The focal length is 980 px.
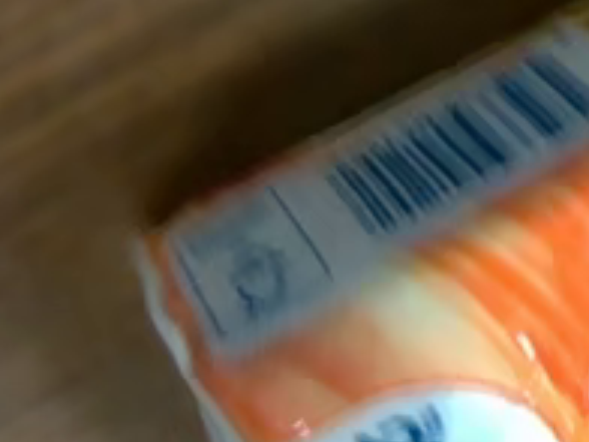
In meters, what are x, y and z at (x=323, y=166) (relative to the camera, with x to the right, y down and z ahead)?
(0.003, -0.005, 0.099)

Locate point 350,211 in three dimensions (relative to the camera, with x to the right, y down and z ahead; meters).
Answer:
(0.005, -0.001, 0.092)

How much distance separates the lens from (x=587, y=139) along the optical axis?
0.285 feet

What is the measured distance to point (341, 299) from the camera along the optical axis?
0.09 m

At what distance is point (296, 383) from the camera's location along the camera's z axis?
8.5 centimetres

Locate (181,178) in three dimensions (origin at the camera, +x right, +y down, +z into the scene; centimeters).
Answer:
(-1.0, -0.4, 10.2)

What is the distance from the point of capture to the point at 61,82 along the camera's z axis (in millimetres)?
95

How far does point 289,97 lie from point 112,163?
18 mm

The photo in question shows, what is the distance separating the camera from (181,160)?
101mm

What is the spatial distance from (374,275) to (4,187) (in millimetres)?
35

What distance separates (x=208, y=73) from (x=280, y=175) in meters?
0.01

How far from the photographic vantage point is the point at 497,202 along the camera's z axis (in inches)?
3.38

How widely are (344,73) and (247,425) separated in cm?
3.7

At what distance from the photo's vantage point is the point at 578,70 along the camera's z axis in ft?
0.31

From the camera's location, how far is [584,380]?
9.1 centimetres

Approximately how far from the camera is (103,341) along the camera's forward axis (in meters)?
0.11
